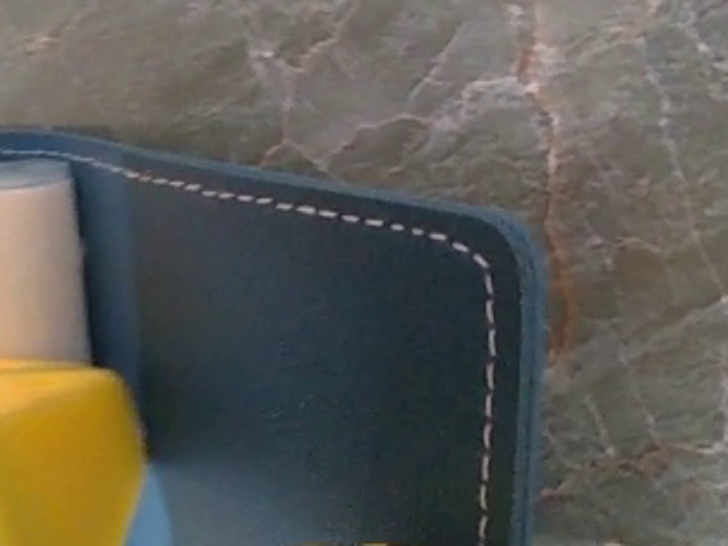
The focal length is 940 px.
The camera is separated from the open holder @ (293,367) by 12 centimeters.
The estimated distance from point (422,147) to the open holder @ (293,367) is 3 centimeters.
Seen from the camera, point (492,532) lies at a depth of 11 centimeters.
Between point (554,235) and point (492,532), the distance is 4 centimeters.
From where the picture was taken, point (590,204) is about 11 centimeters away.
